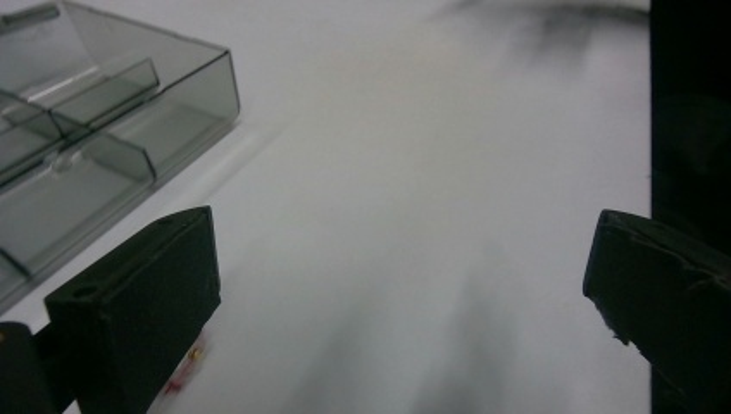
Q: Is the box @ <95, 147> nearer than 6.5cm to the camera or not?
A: No
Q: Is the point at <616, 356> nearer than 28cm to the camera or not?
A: Yes
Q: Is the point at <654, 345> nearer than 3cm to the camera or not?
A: No
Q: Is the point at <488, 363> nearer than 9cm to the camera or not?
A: No
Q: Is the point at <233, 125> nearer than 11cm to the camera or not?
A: No
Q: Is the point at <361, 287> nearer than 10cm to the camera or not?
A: No
